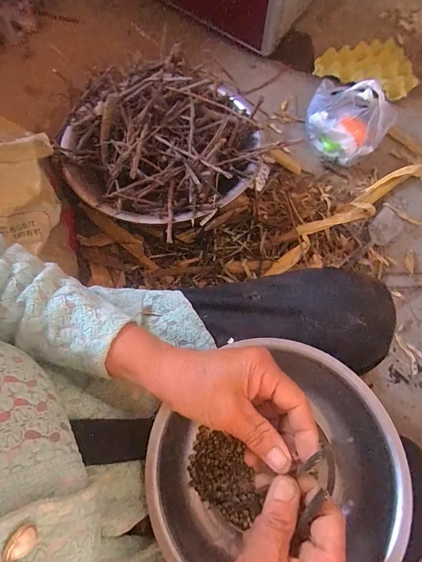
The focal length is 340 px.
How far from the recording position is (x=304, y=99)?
0.84m

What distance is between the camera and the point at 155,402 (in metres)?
0.32

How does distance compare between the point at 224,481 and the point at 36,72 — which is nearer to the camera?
the point at 224,481

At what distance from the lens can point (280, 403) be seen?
24.0cm

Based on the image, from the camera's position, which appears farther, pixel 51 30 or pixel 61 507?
pixel 51 30

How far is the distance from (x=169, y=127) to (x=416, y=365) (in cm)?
71.4

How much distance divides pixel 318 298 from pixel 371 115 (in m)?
0.61

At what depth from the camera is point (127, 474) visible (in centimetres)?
27.2

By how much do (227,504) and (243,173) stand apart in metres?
0.54

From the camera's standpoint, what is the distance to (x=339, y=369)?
0.991 feet

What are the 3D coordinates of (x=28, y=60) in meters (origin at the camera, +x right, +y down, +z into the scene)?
(-0.448, -0.543, 0.836)

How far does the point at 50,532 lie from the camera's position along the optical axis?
0.19 metres

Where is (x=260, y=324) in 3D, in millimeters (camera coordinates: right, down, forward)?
(47, 42, 324)

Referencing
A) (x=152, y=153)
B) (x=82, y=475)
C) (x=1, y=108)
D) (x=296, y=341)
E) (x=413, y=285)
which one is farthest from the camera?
(x=1, y=108)

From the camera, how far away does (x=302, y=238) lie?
737 millimetres

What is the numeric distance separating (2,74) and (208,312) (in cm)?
92.0

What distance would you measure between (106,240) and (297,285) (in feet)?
1.78

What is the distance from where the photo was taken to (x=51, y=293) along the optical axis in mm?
282

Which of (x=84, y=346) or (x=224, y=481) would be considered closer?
(x=84, y=346)

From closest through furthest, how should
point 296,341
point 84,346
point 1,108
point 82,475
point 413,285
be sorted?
point 82,475 < point 84,346 < point 296,341 < point 413,285 < point 1,108

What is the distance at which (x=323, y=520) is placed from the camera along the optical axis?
0.21m

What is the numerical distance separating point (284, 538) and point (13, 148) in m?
0.53

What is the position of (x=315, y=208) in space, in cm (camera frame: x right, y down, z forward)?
(24.7, -17.2, 80.1)
